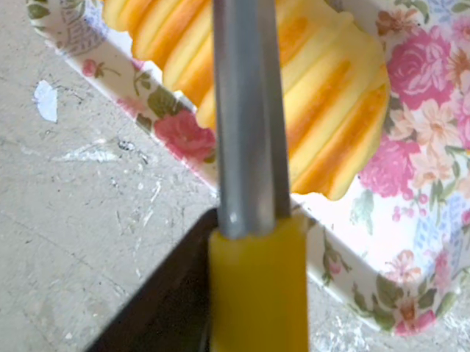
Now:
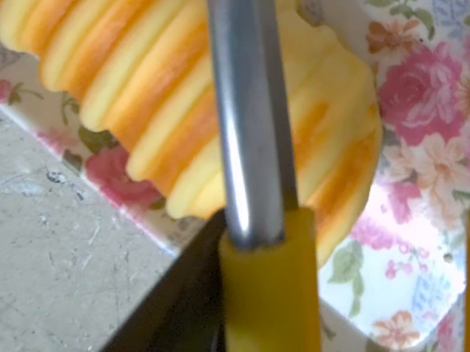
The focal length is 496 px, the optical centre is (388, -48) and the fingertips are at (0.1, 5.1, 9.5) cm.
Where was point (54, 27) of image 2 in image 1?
[149, 4]
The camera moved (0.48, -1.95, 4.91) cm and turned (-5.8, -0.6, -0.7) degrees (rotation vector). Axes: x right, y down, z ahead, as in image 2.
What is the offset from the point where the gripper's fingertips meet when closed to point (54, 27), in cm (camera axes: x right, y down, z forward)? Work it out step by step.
In image 1: (149, 4)
Lens distortion: small
Without the rotation = (149, 4) rotated by (5.8, 0.6, 0.7) degrees = (156, -49)
Parallax in x = 156 - 54 = 102 px
Pixels from centre = 156 - 388 = -232 px
Depth = (focal length * move right - pixels from centre * move ahead) / parallax = (496 * 0.48 - (-232) * 4.91) / 102 = (238.08 - (-1139.12)) / 102 = 1377.2 / 102 = 13.5 cm
Right of the camera = (x - centre x) * depth / focal length = (54 - 388) * 13.5 / 496 = -9.1 cm
Down from the camera = (y - centre y) * depth / focal length = (27 - (-48)) * 13.5 / 496 = 2.0 cm
From the fingertips = (right, down, depth) - fingertips = (-9.1, 2.0, 13.5) - (0.1, 5.1, 9.5) = (-9.2, -3.1, 4.0) cm
Between the fingers? no
